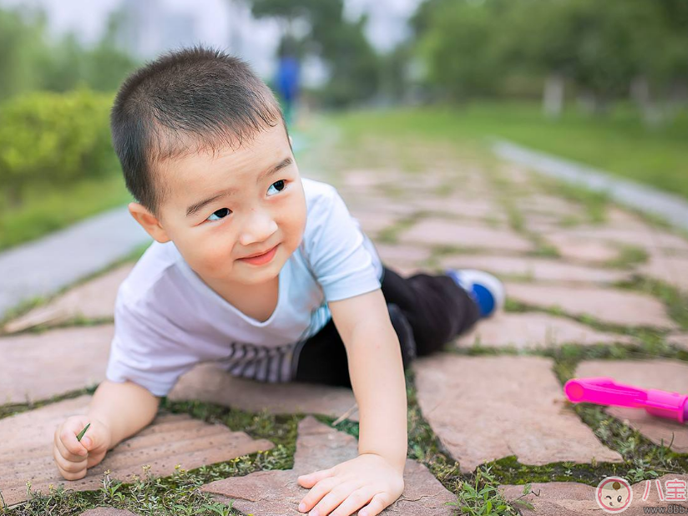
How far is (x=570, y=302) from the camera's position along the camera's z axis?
2.17m

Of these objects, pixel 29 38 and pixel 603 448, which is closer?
pixel 603 448

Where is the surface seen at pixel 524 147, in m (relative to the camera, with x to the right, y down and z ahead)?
(2.56, -1.57, 9.42)

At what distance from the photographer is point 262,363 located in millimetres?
1577

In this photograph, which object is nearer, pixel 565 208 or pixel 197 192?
pixel 197 192

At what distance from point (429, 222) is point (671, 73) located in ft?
55.4

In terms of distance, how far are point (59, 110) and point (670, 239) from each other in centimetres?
368

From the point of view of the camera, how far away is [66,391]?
150 centimetres

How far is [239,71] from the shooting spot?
1224mm

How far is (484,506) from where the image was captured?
1.00m

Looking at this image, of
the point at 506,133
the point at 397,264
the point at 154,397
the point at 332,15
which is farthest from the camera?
the point at 332,15

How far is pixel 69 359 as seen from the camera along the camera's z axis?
167cm

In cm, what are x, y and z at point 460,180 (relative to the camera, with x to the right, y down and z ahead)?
(96, -64, 546)

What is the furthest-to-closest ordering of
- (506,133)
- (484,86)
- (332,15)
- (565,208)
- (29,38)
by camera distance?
(332,15)
(484,86)
(506,133)
(29,38)
(565,208)

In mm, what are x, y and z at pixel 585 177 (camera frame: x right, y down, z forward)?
(1999, -666, 5492)

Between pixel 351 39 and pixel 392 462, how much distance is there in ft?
150

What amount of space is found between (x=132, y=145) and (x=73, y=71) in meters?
9.67

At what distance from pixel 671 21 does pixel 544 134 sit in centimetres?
328

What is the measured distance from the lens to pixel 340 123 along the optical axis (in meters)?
18.1

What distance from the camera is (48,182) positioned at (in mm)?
4395

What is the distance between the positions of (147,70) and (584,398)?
1077mm

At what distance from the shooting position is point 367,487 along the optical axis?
3.46 feet

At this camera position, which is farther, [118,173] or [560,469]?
[118,173]
